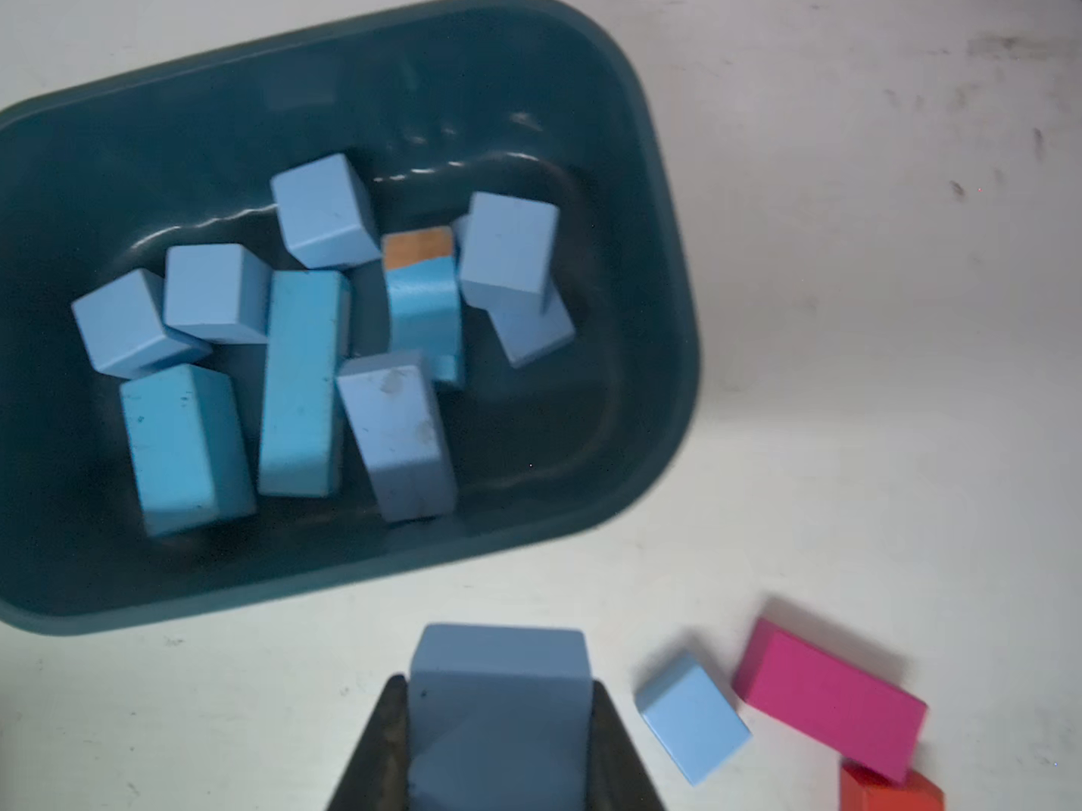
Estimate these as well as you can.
The true width of the pink wooden brick at (862, 716) is 1.1 inches.
The image puts the dark teal bin at (463, 95) at a depth of 8.0 inches.
The distance from the blue block at (180, 413) to the blue cube at (216, 294) is 1.8 inches.
